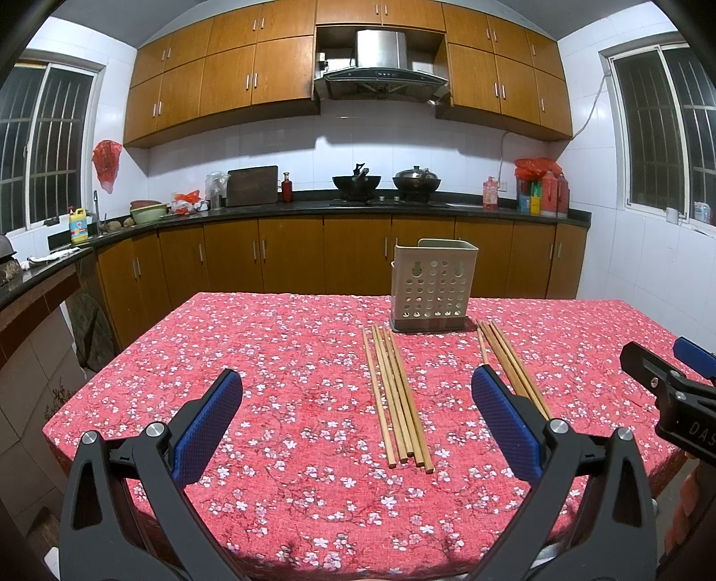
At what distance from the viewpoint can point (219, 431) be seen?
8.5cm

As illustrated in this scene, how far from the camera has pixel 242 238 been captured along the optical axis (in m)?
1.52

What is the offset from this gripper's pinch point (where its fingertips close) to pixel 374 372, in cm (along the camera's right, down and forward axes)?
(2.3, 7.2, 21.9)

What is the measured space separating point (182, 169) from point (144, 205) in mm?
460

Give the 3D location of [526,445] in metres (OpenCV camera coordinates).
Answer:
(0.052, 0.047, 0.062)

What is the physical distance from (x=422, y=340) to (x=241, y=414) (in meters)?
0.29

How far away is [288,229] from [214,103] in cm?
111.7

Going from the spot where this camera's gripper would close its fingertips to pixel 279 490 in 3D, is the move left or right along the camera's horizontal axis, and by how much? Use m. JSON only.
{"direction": "left", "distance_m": 0.065}

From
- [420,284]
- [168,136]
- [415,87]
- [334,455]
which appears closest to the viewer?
[334,455]

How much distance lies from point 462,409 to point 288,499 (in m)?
0.21

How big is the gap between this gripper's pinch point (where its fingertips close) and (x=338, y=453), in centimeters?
15.2

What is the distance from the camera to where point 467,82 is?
4.543 ft

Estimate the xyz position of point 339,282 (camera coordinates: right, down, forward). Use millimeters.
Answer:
(-102, -47, 1629)

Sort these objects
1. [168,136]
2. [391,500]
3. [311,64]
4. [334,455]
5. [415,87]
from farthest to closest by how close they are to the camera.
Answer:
[168,136] > [415,87] > [311,64] > [334,455] > [391,500]

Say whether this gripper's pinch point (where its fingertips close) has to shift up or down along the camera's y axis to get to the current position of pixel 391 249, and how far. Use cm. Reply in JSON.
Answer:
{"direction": "up", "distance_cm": 26.9}

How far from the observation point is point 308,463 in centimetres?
21.3

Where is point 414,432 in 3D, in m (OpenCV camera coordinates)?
(0.058, 0.143, 0.248)

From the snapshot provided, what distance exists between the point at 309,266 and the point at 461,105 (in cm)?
147.7

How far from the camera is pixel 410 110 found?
1787 mm

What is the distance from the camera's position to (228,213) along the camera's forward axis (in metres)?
1.50

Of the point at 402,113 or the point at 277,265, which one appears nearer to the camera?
the point at 277,265

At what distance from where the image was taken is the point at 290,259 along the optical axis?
1.57m

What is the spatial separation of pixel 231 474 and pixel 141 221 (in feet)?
7.50

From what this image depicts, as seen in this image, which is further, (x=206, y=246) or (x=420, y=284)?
(x=206, y=246)

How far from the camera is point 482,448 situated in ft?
0.72

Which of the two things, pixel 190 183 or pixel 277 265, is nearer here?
pixel 277 265

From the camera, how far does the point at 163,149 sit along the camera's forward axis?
1.79 metres
